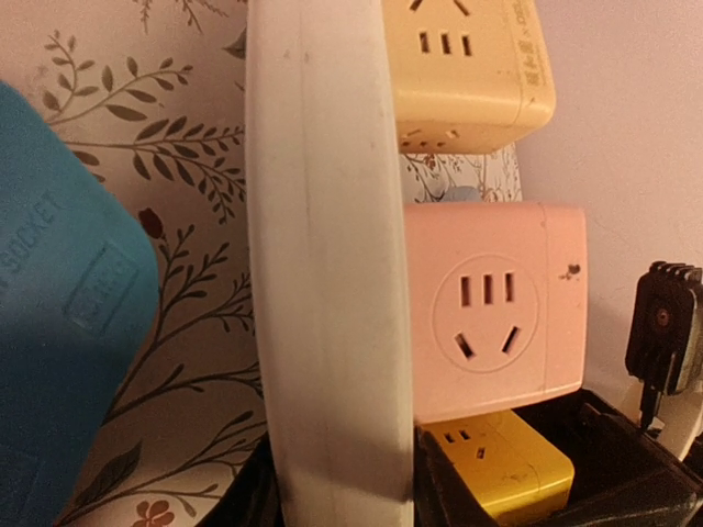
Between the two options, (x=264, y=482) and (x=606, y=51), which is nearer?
(x=264, y=482)

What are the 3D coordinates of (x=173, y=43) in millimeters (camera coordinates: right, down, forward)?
(-60, -73, 104)

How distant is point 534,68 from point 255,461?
5.21 inches

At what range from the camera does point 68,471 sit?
4.4 centimetres

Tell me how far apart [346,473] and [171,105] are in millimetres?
116

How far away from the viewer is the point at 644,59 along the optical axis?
1.243ft

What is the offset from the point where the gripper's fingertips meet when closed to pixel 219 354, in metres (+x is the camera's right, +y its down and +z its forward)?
(-0.043, -0.020, 0.023)

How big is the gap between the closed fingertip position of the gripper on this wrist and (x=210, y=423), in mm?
49

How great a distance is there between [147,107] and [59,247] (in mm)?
71

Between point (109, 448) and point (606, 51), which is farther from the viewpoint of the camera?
point (606, 51)

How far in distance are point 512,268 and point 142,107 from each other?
11.8 centimetres

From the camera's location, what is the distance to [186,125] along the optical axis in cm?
11.0

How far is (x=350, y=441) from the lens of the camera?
71 mm

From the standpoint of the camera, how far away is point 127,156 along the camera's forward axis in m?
0.094

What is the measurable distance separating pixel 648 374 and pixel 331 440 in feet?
0.510

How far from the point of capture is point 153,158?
10.1 centimetres

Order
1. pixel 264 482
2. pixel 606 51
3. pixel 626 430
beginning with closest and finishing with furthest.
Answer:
pixel 264 482
pixel 626 430
pixel 606 51

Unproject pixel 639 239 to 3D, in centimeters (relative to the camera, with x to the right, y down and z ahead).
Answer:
(41.6, -2.7, 42.2)

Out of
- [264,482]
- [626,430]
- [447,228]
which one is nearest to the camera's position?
[264,482]

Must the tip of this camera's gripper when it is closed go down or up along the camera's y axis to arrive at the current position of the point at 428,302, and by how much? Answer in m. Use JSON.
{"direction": "up", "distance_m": 0.041}

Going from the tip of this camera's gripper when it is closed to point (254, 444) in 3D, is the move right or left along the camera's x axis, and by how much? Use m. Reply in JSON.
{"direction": "left", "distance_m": 0.035}

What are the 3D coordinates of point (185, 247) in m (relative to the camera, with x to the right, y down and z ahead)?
(-0.051, -0.003, 0.109)

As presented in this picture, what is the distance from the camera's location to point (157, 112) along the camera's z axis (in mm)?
101

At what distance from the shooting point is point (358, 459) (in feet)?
0.233

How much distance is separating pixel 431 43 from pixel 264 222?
6.9 centimetres

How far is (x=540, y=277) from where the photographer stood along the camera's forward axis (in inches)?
3.67

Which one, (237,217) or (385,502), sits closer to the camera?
(385,502)
